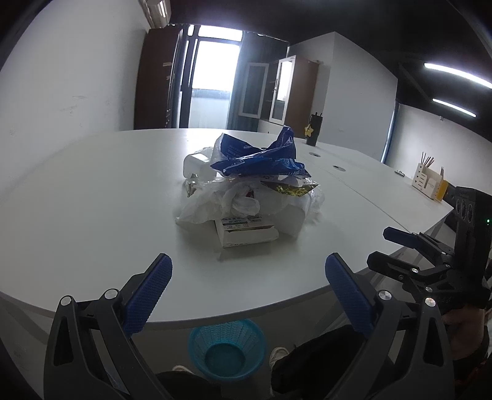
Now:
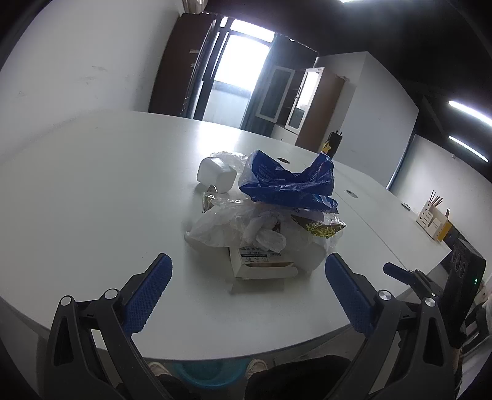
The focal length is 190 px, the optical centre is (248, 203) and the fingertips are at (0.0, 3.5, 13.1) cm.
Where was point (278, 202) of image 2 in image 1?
[248, 173]
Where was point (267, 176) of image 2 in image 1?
[237, 155]
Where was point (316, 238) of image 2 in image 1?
[290, 199]
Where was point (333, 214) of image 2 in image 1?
[305, 177]
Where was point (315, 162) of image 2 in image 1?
[279, 135]
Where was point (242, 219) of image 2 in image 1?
[218, 192]
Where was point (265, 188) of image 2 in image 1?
[231, 161]
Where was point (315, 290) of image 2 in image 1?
[302, 251]
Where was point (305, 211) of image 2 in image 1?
[275, 177]
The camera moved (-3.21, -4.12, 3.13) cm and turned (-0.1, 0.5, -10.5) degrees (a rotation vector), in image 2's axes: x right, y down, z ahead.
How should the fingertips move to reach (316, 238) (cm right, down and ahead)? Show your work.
Match in image 1: (290, 199)
Lens distortion: small
With the camera's turn undone = (290, 199) rotated by (0.1, -0.5, 10.5) degrees = (288, 206)
Shift in y = 206 - 238 = -32 px
Pixels from centre = 206 - 203 = 3 px
Depth = (focal length * move down - pixels from centre * move ahead) / shift = (190 * (-4.12) - 3 * 3.13) / (-32) = (-782.8 - 9.39) / (-32) = -792.19 / (-32) = 24.8 cm
Right of the camera ≈ 9.4 cm
Down from the camera ≈ 4.8 cm
From the fingertips = (right, down, depth) - fingertips = (9.4, 4.8, 24.8) - (0.0, 3.5, 13.1) = (9.4, 1.3, 11.7) cm
Between the fingers? no
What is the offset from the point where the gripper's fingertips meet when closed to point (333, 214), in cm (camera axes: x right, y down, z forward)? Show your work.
Match in image 1: (305, 177)
Lens distortion: too large to triangulate
Estimated depth ≈ 25.7 cm
Right of the camera ≈ 12.4 cm
Down from the camera ≈ 1.6 cm
From the fingertips = (right, down, depth) - fingertips = (12.4, 1.6, 25.7) - (0.0, 3.5, 13.1) = (12.4, -1.9, 12.6) cm
Between the fingers? no
